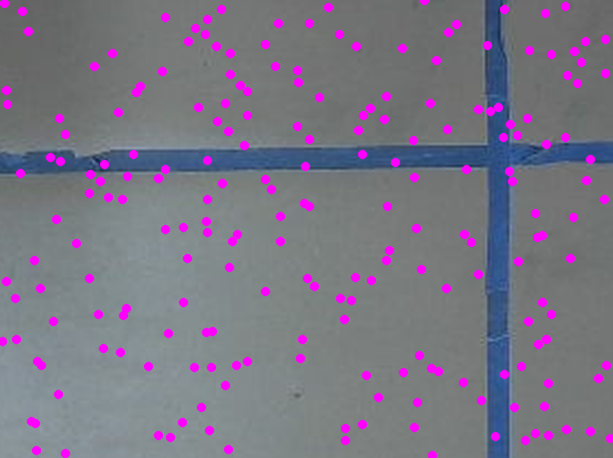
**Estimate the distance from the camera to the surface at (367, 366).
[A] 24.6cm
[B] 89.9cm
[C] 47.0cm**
C

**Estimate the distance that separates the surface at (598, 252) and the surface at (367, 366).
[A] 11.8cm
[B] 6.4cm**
A

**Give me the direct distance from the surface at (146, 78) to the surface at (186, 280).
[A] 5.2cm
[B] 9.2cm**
B

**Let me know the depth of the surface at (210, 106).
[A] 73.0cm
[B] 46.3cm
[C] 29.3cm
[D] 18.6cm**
B

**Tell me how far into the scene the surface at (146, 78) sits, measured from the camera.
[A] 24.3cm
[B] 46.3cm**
B

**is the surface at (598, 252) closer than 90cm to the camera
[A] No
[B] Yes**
B

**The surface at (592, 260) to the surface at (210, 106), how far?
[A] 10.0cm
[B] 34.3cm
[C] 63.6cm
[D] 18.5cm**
D

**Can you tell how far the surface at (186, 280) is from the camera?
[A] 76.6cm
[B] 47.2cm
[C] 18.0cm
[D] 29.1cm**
B

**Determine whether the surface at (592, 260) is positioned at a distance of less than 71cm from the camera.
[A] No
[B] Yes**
B

